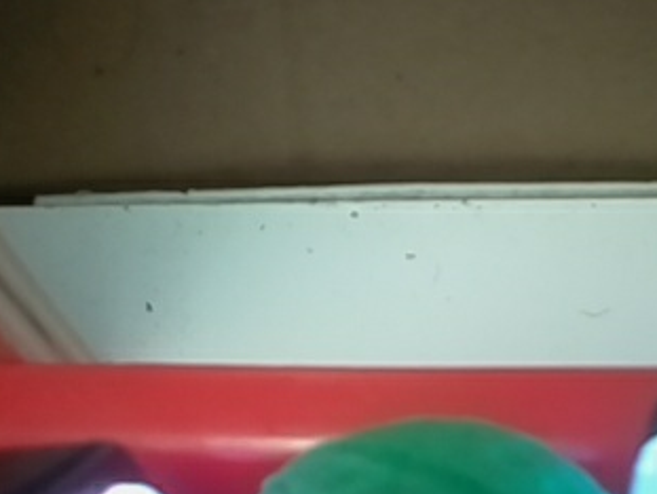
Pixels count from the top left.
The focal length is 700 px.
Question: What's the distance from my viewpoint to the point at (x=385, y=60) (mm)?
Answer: 98mm

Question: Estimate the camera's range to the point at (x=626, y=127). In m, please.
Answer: 0.10m

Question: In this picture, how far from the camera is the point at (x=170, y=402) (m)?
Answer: 0.07m

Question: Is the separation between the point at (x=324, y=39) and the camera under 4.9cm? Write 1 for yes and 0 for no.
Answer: 0

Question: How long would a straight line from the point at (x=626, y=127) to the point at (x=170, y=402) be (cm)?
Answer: 8cm

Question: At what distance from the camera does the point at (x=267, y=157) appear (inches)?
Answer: 4in

